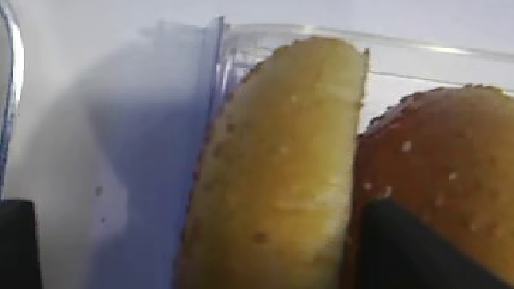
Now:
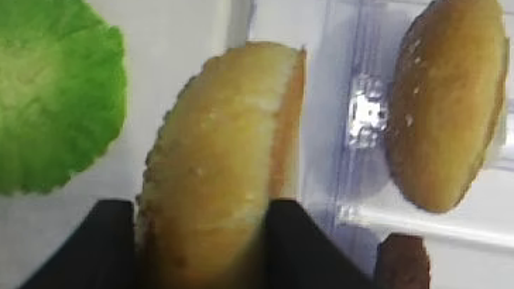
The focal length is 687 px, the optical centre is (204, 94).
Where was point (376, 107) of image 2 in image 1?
hidden
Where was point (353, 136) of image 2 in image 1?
hidden
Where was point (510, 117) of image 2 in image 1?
hidden
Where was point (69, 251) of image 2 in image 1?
on the gripper
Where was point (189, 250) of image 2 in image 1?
moved
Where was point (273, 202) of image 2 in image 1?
on the gripper
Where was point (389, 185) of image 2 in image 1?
out of view
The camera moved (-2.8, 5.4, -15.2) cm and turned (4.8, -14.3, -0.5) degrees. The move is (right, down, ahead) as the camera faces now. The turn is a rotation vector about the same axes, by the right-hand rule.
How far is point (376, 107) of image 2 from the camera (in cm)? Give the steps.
Match in image 1: hidden, so can't triangulate
Estimated depth: about 34.6 cm
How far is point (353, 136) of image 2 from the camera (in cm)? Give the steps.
Match in image 1: hidden, so can't triangulate
Estimated depth: about 34.7 cm
